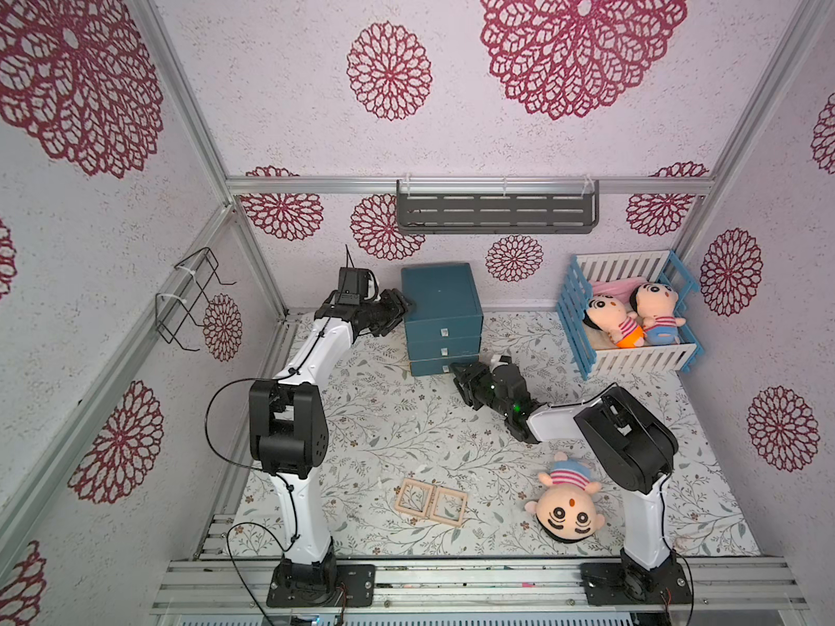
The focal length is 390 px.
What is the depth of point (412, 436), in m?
0.964
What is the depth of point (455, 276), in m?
1.016
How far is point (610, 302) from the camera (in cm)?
105.0
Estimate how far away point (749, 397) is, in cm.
87.3
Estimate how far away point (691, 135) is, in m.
0.886
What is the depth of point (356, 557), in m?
0.804
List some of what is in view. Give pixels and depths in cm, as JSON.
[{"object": "teal drawer cabinet", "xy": [445, 324], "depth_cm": 93.9}, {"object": "pink crib blanket", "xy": [623, 287], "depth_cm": 114.0}, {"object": "plush doll orange pants", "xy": [633, 338], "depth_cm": 103.6}, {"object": "plush doll blue pants", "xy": [655, 303], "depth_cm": 103.9}, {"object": "blue white toy crib", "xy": [665, 266], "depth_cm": 114.0}, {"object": "aluminium front rail", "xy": [485, 585], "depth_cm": 76.8}]
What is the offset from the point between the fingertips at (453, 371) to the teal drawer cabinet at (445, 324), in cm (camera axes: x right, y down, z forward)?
-2.1, -11.5, -2.8
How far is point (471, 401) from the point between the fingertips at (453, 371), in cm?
10.1
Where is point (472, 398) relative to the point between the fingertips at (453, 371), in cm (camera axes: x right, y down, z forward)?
4.1, 5.9, -7.3
